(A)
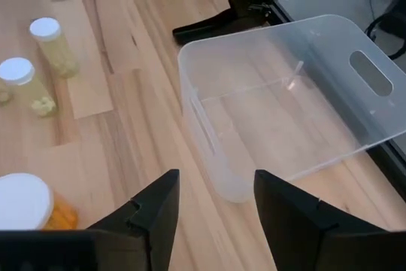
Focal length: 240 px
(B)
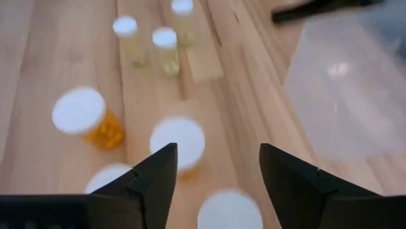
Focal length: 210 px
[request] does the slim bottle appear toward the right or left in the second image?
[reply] left
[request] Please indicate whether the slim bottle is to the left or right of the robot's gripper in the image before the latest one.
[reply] left
